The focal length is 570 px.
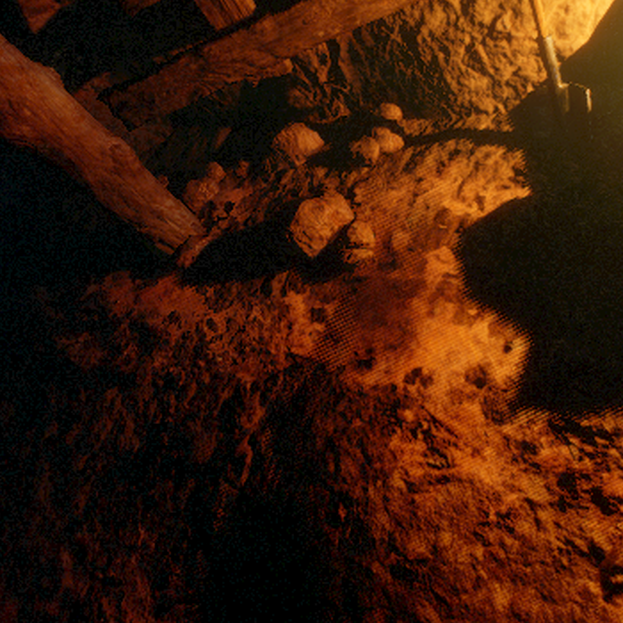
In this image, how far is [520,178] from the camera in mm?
2624

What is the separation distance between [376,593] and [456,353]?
0.88m

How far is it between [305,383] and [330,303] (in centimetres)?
46

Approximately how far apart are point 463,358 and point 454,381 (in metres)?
0.10

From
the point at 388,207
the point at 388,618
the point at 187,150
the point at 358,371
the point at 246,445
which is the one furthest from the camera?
the point at 187,150

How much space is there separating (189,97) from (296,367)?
1.48m

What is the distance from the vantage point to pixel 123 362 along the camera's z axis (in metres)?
3.40

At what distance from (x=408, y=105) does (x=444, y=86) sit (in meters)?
0.28

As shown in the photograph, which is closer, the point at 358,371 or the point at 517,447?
the point at 517,447

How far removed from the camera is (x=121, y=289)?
3.68 meters

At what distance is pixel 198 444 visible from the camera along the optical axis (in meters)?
2.93

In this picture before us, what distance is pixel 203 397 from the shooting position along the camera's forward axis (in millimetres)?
3020

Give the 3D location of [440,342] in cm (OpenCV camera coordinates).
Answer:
(51, 11, 235)

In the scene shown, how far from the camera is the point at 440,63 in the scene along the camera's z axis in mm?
2798

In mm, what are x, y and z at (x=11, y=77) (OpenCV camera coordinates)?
(-1400, -1091, 2468)

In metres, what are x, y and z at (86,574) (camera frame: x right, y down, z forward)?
(-1.06, 1.20, 2.84)

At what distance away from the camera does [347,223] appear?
2.96m

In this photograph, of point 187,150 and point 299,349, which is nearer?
point 299,349

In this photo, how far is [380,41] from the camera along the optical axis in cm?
289

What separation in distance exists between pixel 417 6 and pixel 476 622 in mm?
2525

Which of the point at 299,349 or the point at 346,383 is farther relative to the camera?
the point at 299,349

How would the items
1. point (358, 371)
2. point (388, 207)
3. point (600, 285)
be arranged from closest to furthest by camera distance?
1. point (600, 285)
2. point (358, 371)
3. point (388, 207)

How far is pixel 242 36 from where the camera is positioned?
8.21 ft
